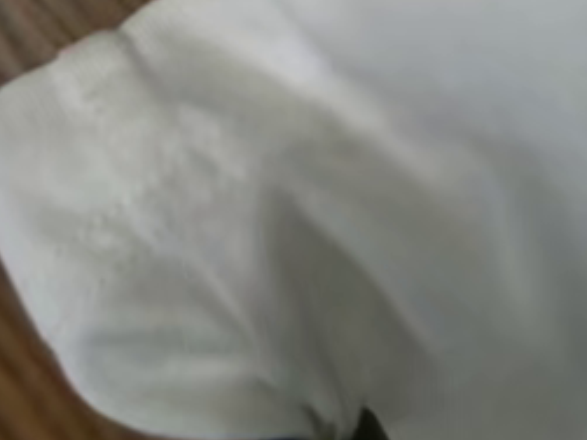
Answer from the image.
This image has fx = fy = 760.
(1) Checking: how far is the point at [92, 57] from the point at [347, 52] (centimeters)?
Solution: Best guess: 3.2 cm.
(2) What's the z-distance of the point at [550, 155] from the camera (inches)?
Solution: Roughly 3.6 in from the viewpoint.
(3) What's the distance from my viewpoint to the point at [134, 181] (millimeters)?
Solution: It's about 95 mm away.
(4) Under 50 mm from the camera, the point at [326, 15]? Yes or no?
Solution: No
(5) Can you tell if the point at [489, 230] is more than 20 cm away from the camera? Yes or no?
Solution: No
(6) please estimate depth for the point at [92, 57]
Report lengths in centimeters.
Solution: 9.4 cm or so.
